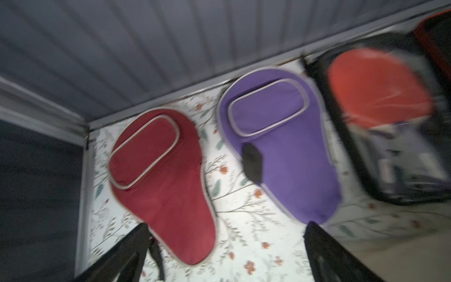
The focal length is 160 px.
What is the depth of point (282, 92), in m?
0.307
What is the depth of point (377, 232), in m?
0.235
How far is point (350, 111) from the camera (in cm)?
27.0
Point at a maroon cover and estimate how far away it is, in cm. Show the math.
Location: (163, 181)
Endpoints: (145, 112), (173, 255)
Span in pixels = sqrt((173 - 145)**2 + (255 - 112)**2) = 146 px
Physical span ~ 25.1 cm
Distance = focal length * physical span / span in pixels = 160 * 25.1 / 146 = 27.5 cm
